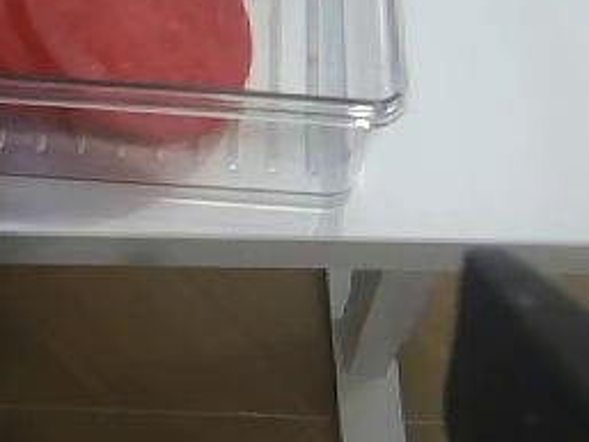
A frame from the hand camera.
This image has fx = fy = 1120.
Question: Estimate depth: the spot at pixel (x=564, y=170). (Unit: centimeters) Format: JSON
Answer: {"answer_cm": 32.4}

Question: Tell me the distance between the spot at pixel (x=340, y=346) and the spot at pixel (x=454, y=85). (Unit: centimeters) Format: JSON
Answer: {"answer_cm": 85.1}

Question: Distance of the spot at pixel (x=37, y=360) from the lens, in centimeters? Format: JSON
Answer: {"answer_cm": 114.9}

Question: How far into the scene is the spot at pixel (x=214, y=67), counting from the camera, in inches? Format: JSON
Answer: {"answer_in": 12.0}

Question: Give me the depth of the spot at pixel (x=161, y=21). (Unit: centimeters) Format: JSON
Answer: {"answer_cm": 29.8}

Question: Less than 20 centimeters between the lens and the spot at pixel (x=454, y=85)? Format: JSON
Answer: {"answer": false}

